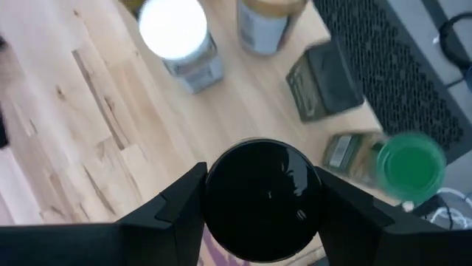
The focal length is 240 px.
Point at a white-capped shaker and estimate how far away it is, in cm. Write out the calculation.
Location: (178, 33)
Edges: (154, 52), (209, 33)
Apparent size = sqrt((209 - 154)^2 + (52 - 33)^2) = 58 px
Real size ≈ 3.9 cm
Distance = focal length * real size / apparent size = 240 * 3.9 / 58 = 16.1 cm
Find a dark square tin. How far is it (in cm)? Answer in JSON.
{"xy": [324, 77], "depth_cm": 18.1}
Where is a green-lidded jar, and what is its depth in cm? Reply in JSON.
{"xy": [402, 166], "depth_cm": 15.4}
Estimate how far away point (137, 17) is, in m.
0.203
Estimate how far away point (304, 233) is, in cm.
8.7
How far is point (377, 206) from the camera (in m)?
0.070
